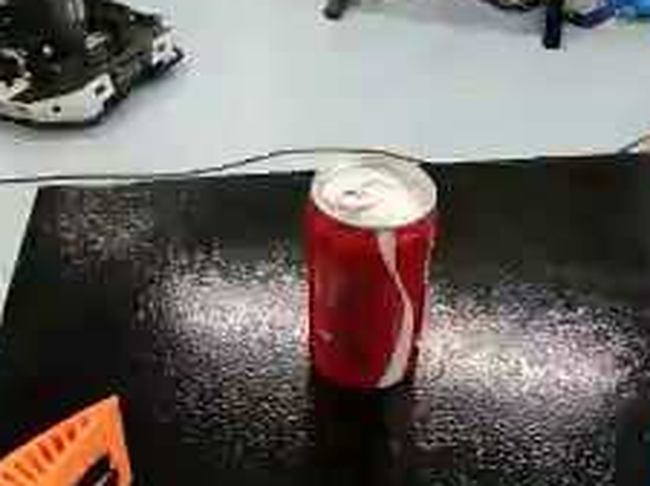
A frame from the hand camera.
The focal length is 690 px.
Input: the red can, width
In millimeters, please. Use a full sentence.
Output: The physical width of the red can comes out to 56 mm.
Input: how long is the thing, the red can
In millimeters, please. Use a full sentence.
Output: In real life, the red can is about 117 mm long.
Input: How far does the camera sit from the red can in millimeters? Use a full sentence.
Output: The camera is separated from the red can by 296 mm.
